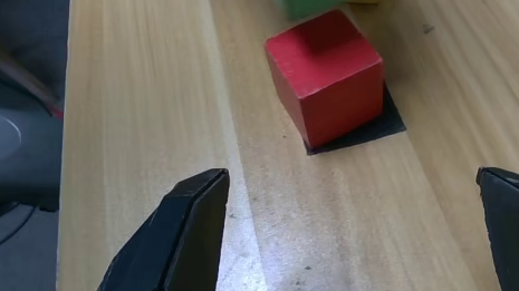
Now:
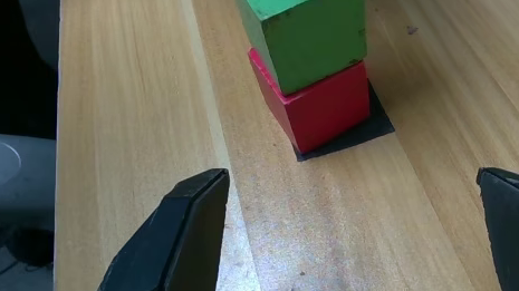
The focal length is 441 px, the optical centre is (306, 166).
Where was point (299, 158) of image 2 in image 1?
[309, 152]
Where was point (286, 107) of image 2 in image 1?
[300, 101]
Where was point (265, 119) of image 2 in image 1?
[276, 110]
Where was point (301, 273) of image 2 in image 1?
[307, 267]
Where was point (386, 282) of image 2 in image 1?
[391, 281]
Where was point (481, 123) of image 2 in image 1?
[493, 127]
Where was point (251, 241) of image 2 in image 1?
[258, 232]
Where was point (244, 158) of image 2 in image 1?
[254, 149]
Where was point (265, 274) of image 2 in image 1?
[270, 267]
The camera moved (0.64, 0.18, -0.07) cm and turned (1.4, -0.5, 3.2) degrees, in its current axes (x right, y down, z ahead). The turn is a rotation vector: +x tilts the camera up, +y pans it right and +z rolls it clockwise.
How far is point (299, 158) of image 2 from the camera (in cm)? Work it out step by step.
Same point in image 1: (309, 152)
Lens distortion: small
Corrected for the turn = (309, 152) rotated by (-1.4, 0.5, -3.2) degrees = (312, 163)
Shift in x = 312 - 299 = 13 px
Pixels from centre = 312 - 306 = 6 px
Depth = (focal length × move right - pixels from centre × move ahead) / shift = (441 × 0.64 - 6 × (-0.07)) / 13 = (282.24 - (-0.42)) / 13 = 282.66 / 13 = 21.7 cm
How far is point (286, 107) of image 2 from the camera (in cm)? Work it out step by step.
Same point in image 1: (300, 101)
Lens distortion: small
Corrected for the turn = (300, 101) rotated by (-1.4, 0.5, -3.2) degrees = (301, 112)
Shift in x = 301 - 286 = 15 px
Pixels from centre = 301 - 306 = -5 px
Depth = (focal length × move right - pixels from centre × move ahead) / shift = (441 × 0.64 - (-5) × (-0.07)) / 15 = (282.24 - 0.35) / 15 = 281.89 / 15 = 18.8 cm
